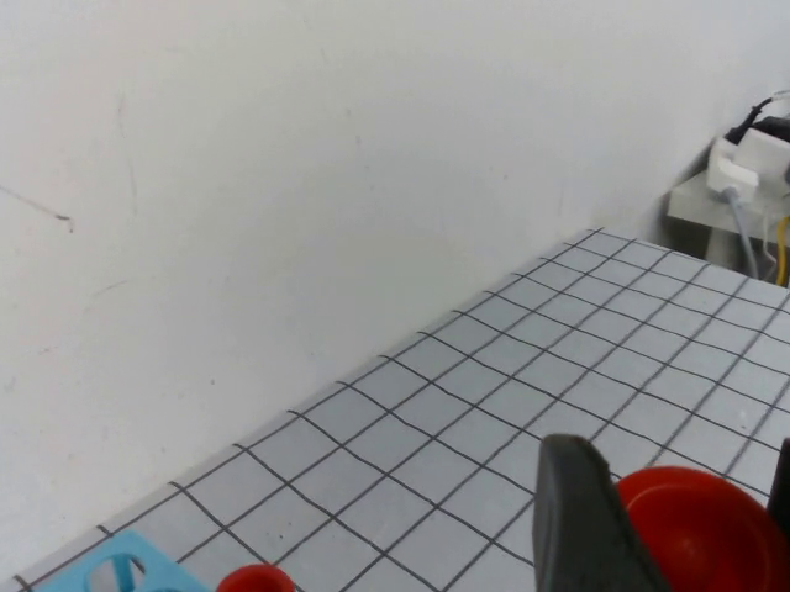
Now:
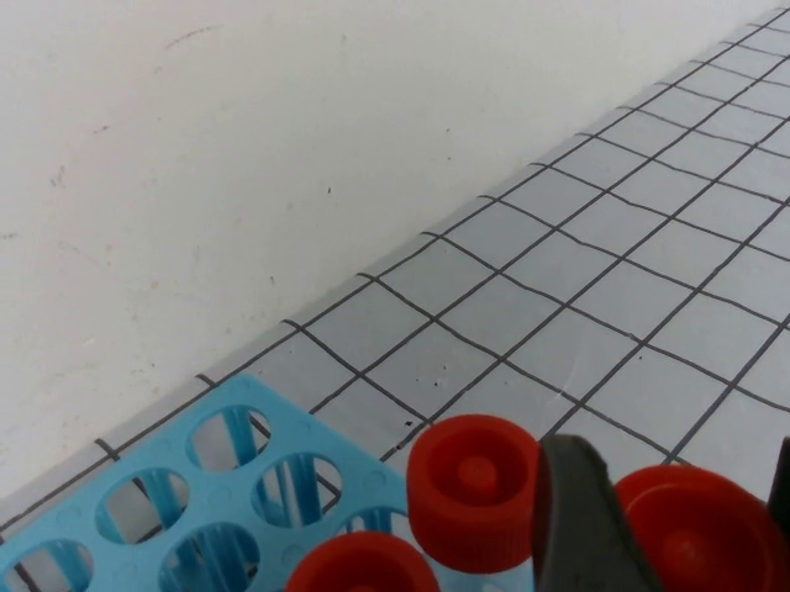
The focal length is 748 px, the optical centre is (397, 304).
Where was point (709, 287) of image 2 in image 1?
[491, 464]
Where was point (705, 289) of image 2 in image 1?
[488, 465]
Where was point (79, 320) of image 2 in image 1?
[14, 486]
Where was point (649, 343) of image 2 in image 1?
[441, 507]
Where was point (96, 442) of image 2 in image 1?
[15, 577]
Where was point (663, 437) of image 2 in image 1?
[436, 580]
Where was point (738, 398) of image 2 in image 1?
[494, 551]
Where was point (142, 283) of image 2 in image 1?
[63, 459]
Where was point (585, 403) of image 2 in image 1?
[388, 553]
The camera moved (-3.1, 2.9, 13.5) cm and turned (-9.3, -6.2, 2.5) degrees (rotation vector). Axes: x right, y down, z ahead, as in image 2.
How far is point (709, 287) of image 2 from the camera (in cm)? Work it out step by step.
Same point in image 1: (491, 464)
Lens distortion: small
Corrected for the turn = (491, 464) rotated by (9.3, 6.2, -2.5) degrees = (576, 336)
Parallax in x = 576 - 709 = -133 px
Pixels from centre = 576 - 397 = 179 px
Depth = (focal length · move right - pixels from centre · move ahead) / parallax = (748 · (-3.1) - 179 · 13.5) / (-133) = (-2318.8 - 2416.5) / (-133) = -4735.3 / (-133) = 35.6 cm
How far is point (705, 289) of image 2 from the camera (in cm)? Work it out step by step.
Same point in image 1: (488, 465)
Lens distortion: small
Corrected for the turn = (488, 465) rotated by (9.3, 6.2, -2.5) degrees = (573, 337)
Parallax in x = 573 - 705 = -132 px
Pixels from centre = 573 - 397 = 176 px
Depth = (focal length · move right - pixels from centre · move ahead) / parallax = (748 · (-3.1) - 176 · 13.5) / (-132) = (-2318.8 - 2376) / (-132) = -4694.8 / (-132) = 35.6 cm
